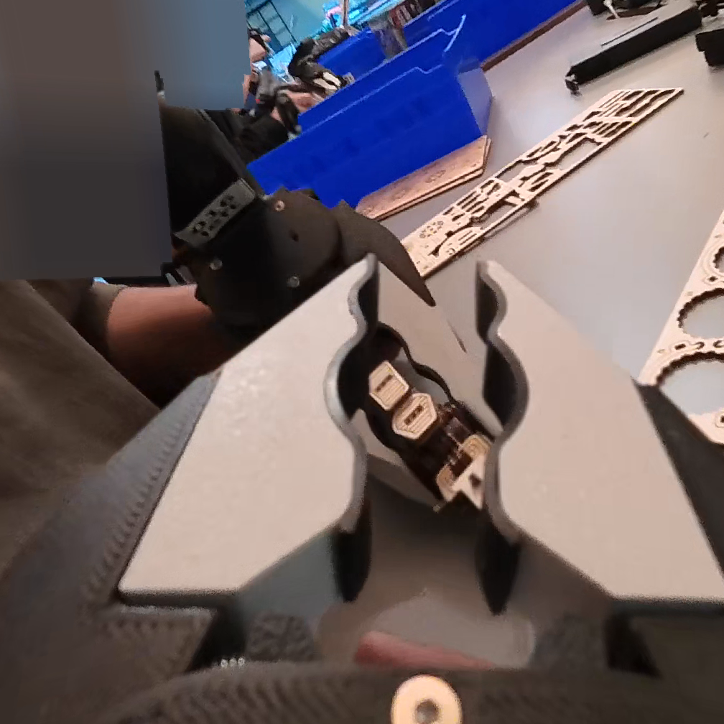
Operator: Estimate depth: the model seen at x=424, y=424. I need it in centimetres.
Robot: approximately 21.9 cm
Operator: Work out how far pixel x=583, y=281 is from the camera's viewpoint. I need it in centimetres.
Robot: approximately 30.8 cm
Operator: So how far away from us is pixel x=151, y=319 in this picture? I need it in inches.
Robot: approximately 16.2 in
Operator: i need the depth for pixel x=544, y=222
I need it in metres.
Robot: approximately 0.386 m
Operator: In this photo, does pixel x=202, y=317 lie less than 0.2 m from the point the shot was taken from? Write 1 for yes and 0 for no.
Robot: 0
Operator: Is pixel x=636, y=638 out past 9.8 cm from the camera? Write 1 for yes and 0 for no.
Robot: 0
